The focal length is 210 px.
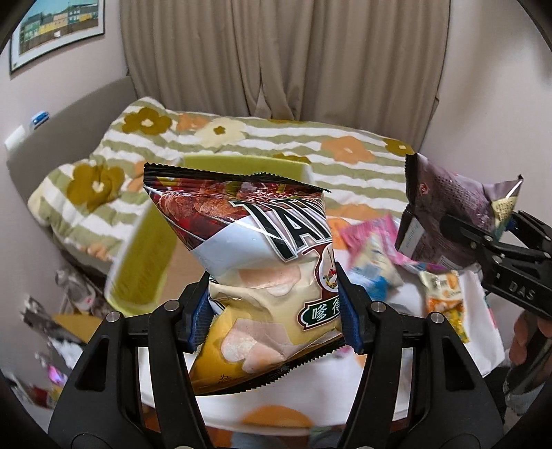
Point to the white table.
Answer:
(479, 331)

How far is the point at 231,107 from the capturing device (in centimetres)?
133.5

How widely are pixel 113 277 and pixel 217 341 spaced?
221 millimetres

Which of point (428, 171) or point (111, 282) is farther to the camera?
point (111, 282)

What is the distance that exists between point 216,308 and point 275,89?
131.7 centimetres

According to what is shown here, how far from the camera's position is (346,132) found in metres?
1.14

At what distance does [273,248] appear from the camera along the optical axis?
8.5cm

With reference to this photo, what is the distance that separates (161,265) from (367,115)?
4.802ft

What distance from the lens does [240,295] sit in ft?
0.27

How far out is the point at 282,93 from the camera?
1.15 metres

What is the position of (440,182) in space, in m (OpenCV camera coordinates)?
(0.129, -0.023, 0.129)

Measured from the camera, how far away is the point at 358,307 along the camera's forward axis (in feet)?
0.25

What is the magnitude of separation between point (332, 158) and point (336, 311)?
3.148 feet

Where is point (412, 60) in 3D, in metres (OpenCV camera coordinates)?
(0.855, -0.955, 0.869)

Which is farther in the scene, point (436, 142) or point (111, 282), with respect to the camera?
point (436, 142)

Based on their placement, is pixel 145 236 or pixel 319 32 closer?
pixel 145 236

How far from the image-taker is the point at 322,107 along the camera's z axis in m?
1.24

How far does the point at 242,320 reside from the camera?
0.08 metres
